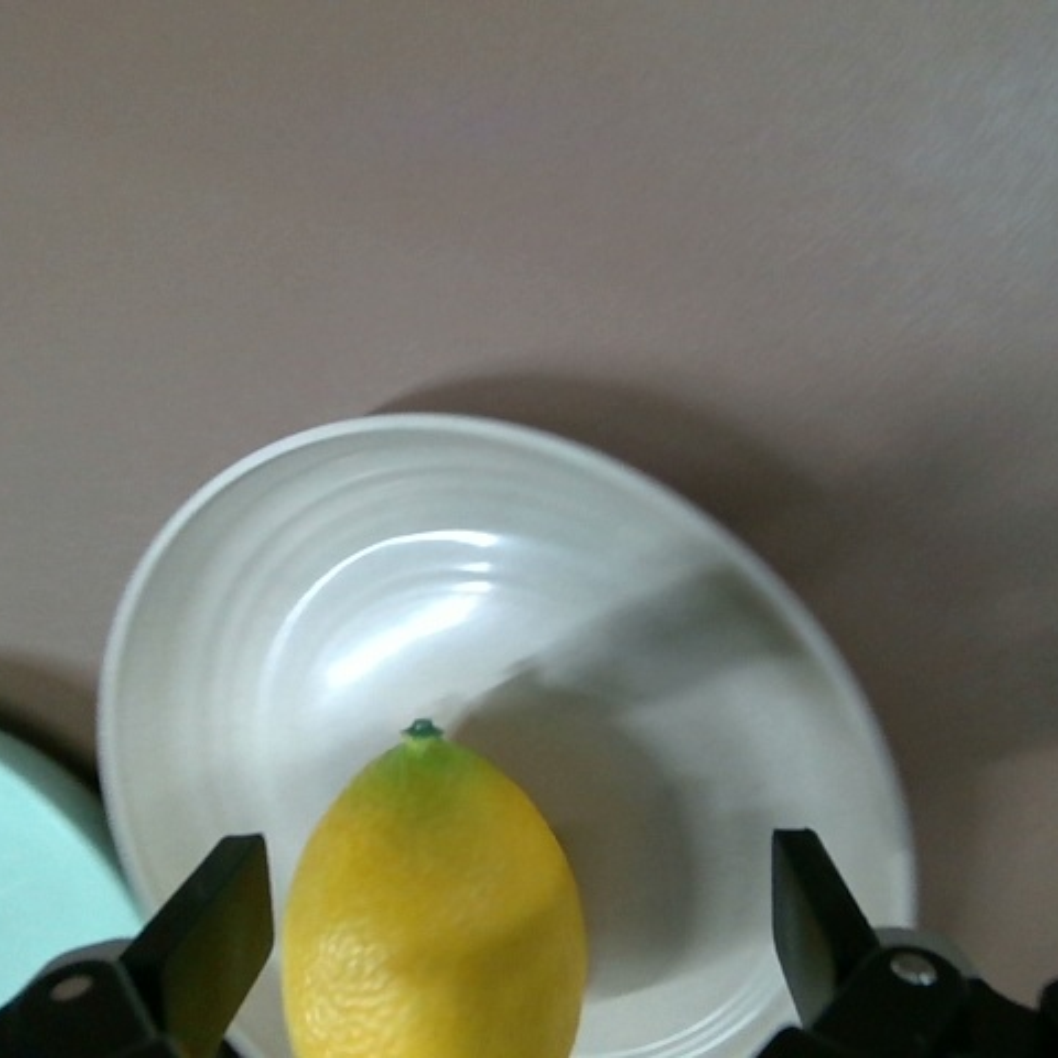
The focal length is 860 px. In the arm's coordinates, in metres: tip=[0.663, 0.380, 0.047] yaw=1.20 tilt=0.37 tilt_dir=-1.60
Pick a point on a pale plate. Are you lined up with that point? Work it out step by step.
Pale plate: pixel (474, 574)
Where the gripper would land: (524, 843)
Gap right in the picture ≈ -0.024 m
Gap up in the picture ≈ 0.042 m
Picture right, in the arm's axes = (cos(yaw), sin(yaw)) = (cos(1.20), sin(1.20)) = (0.362, 0.932)
Picture up, in the arm's axes = (-sin(yaw), cos(yaw)) = (-0.932, 0.362)
Move = gap right × picture right + gap up × picture up = -0.024 × (0.362, 0.932) + 0.042 × (-0.932, 0.362) = (-0.048, -0.007) m
New position = tip + move = (0.663, 0.380) + (-0.048, -0.007) = (0.615, 0.373) m
Distance to move = √((-0.048)² + (-0.007)²) = 0.049 m
Lined up (within 0.02 m)? 0.049 ≥ 0.02, so no
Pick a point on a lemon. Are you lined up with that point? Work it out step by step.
Lemon: pixel (430, 926)
Where the gripper would land: (524, 843)
Gap right in the picture ≈ -0.010 m
Gap up in the picture ≈ -0.006 m
Picture right, in the arm's axes = (cos(yaw), sin(yaw)) = (cos(1.20), sin(1.20)) = (0.362, 0.932)
Picture up, in the arm's axes = (-sin(yaw), cos(yaw)) = (-0.932, 0.362)
Move = gap right × picture right + gap up × picture up = -0.010 × (0.362, 0.932) + (-0.006) × (-0.932, 0.362) = (0.002, -0.011) m
New position = tip + move = (0.663, 0.380) + (0.002, -0.011) = (0.665, 0.369) m
Distance to move = √(0.002² + (-0.011)²) = 0.011 m
Lined up (within 0.02 m)? 0.011 < 0.02, so yes
